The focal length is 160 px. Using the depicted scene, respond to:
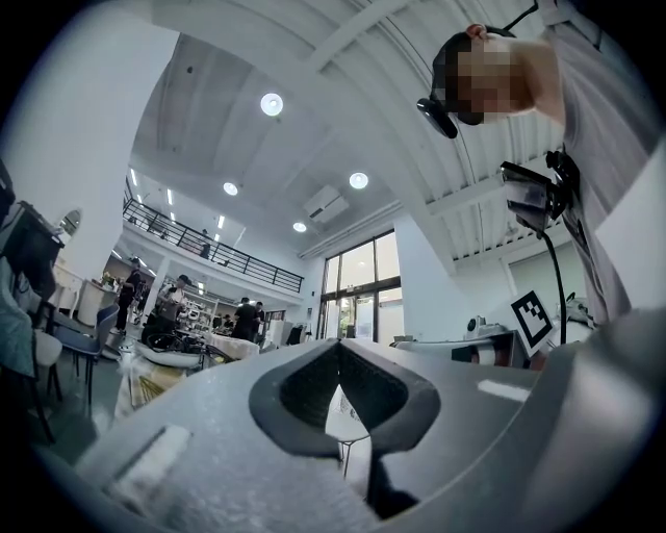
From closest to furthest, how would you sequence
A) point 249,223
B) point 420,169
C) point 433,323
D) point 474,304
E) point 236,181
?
point 420,169, point 474,304, point 433,323, point 236,181, point 249,223

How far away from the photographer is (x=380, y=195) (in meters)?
5.127

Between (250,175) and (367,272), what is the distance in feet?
17.775

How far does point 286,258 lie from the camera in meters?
7.268

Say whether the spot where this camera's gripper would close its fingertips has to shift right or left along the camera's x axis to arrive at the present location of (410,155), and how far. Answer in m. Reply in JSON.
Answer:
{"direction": "right", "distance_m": 0.731}

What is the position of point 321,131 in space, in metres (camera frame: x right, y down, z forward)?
(-0.389, -3.622, 3.595)

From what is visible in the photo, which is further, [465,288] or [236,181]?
[236,181]

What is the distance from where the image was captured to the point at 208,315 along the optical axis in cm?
439.8

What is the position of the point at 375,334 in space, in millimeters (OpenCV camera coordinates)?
(1120, 2021, 4108)

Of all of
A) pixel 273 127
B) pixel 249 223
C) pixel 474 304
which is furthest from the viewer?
pixel 249 223

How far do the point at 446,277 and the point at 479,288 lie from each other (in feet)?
2.399

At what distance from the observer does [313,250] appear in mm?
6795

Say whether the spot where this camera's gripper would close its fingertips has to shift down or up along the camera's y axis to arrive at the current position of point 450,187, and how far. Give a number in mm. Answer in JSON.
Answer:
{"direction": "up", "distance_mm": 938}

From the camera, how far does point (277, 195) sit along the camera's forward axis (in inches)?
219.69

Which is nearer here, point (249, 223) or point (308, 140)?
point (308, 140)

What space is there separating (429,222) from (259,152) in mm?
5245

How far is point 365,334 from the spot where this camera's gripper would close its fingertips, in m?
4.763

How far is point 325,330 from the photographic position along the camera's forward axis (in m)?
5.166

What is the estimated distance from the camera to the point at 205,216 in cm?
570.1

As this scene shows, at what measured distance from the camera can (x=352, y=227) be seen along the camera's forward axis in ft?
18.009

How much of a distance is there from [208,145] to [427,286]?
787.4cm

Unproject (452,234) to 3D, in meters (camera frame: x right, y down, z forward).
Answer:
(1.910, -0.457, 2.205)

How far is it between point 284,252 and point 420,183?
264.58 inches

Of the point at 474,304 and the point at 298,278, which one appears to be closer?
the point at 474,304

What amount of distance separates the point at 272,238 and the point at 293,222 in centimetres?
145.1

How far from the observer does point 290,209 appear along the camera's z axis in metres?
6.108

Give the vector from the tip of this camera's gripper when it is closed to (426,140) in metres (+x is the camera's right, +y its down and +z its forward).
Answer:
(0.832, -1.189, 1.002)
